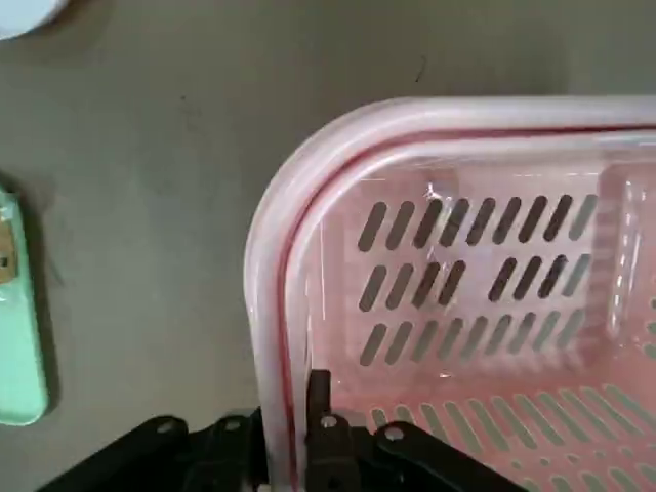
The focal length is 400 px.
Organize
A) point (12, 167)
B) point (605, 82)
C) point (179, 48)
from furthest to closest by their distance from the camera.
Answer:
1. point (12, 167)
2. point (179, 48)
3. point (605, 82)

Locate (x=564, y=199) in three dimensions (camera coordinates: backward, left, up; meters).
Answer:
(-0.285, -0.170, 0.035)

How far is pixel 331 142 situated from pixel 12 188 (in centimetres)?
40.3

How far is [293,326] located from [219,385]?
0.320 meters

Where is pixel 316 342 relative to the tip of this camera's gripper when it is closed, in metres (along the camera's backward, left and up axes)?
(-0.137, 0.001, -0.016)

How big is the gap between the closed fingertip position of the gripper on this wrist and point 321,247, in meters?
0.127

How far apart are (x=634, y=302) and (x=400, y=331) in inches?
7.22

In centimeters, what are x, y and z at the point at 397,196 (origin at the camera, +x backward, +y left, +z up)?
(-26.7, -4.6, 3.5)

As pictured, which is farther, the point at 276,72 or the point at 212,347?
the point at 212,347

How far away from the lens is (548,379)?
308 mm

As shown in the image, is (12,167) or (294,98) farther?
(12,167)

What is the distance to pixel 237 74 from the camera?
316 millimetres

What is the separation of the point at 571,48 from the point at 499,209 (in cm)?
12.8

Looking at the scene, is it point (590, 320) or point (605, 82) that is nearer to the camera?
point (605, 82)

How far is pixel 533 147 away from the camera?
0.315ft

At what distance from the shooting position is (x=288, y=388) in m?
0.112

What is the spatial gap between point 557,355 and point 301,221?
308mm

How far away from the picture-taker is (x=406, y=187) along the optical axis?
0.265 metres

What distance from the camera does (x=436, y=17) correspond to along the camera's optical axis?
0.947 feet

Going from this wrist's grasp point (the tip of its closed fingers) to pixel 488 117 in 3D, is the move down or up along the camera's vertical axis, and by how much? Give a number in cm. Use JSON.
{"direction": "up", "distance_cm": 8.5}

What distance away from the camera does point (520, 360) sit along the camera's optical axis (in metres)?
0.321

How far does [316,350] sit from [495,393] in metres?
0.140

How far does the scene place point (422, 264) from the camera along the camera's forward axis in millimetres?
294

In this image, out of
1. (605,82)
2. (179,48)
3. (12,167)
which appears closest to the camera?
(605,82)

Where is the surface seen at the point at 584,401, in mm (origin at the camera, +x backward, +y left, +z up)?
(-287, -187, -112)

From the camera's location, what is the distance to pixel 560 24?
28.0cm

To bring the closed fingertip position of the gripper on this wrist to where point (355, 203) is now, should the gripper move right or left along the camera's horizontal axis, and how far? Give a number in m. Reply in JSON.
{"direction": "right", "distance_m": 0.025}
